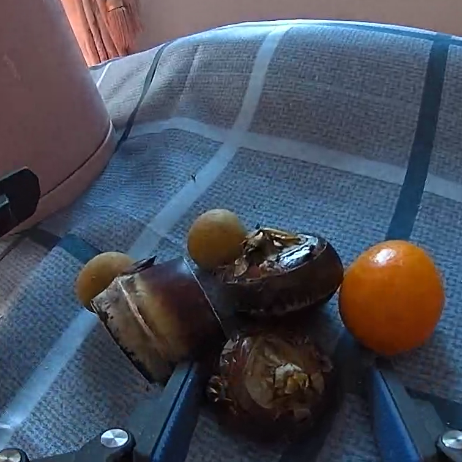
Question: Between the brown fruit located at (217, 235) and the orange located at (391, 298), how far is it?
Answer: approximately 74mm

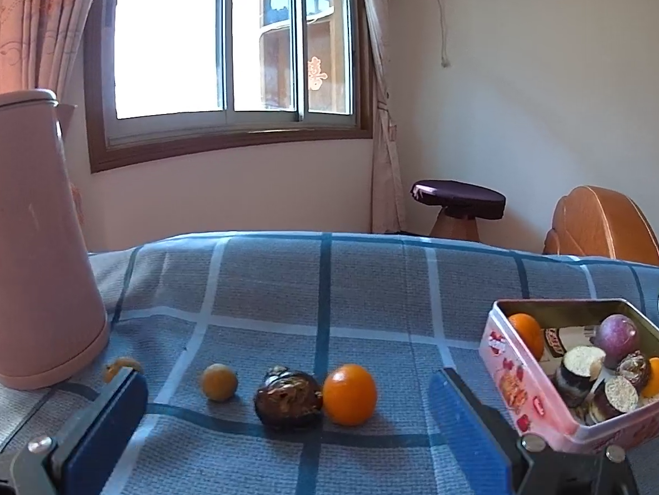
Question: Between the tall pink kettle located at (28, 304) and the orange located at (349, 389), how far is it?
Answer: approximately 239mm

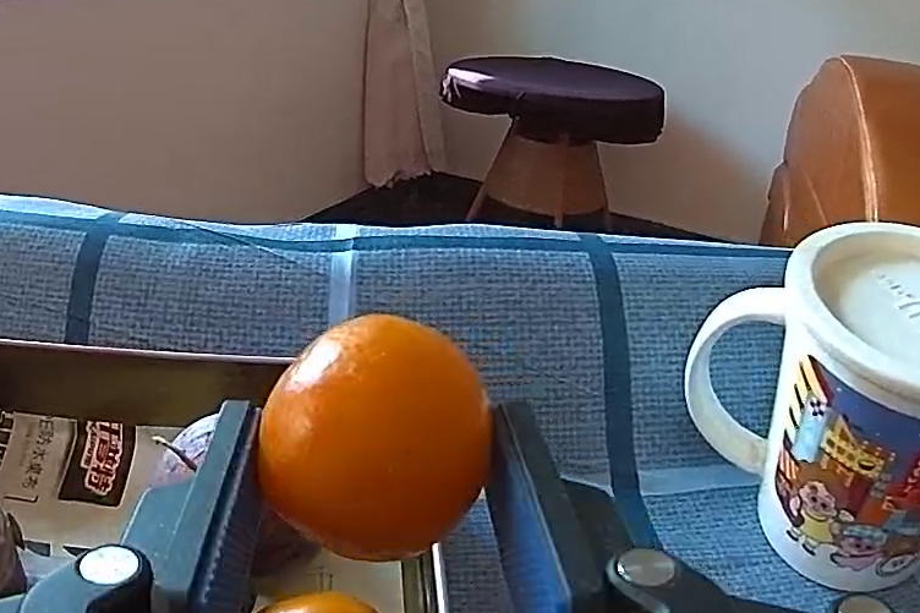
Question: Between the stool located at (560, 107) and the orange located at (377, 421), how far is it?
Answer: approximately 1774mm

